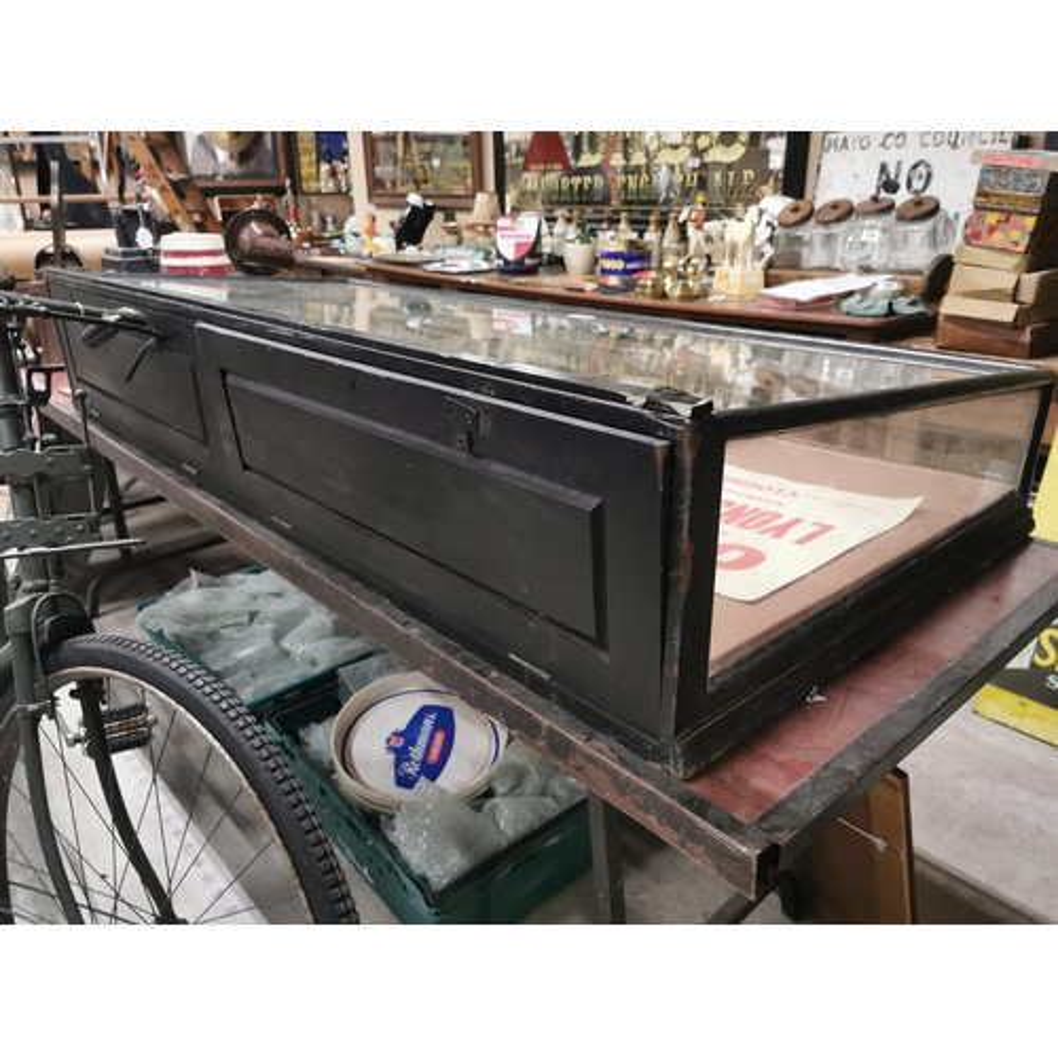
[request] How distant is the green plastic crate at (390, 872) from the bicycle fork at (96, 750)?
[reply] 1.5 ft
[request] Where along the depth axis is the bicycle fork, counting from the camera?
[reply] 4.7 ft
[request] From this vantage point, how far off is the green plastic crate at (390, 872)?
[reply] 5.5 ft
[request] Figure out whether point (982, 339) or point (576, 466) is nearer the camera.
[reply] point (576, 466)
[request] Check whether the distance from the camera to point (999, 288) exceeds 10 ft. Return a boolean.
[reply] false
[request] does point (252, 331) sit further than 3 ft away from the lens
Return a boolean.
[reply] true
